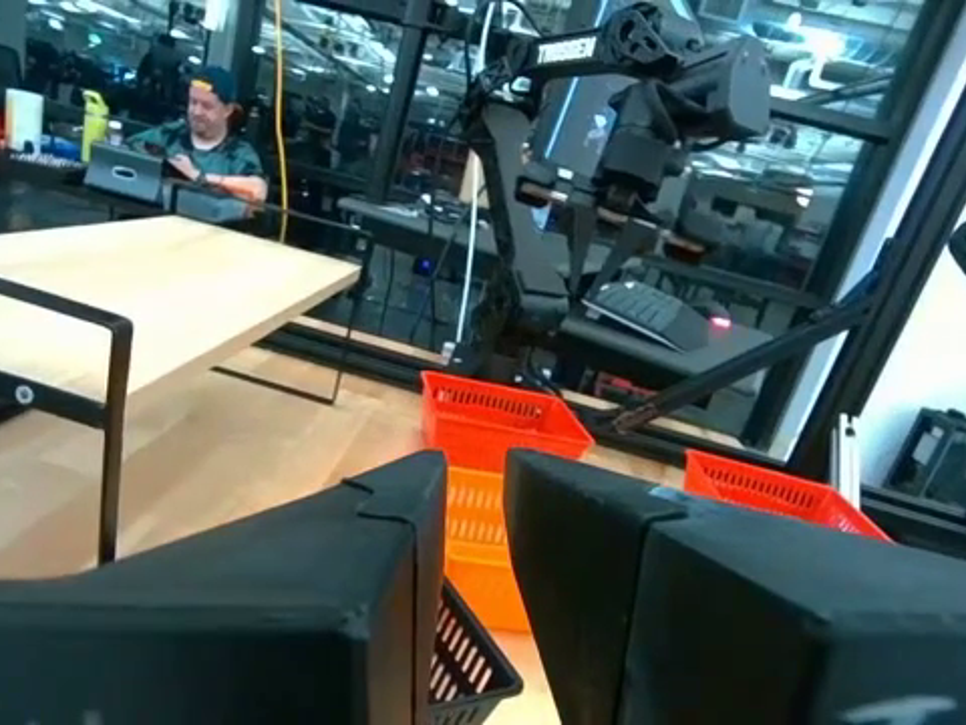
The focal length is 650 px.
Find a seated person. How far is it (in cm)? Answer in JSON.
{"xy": [214, 162], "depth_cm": 221.9}
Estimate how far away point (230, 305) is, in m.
0.398
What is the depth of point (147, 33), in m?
2.354
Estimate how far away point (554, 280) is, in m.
0.693
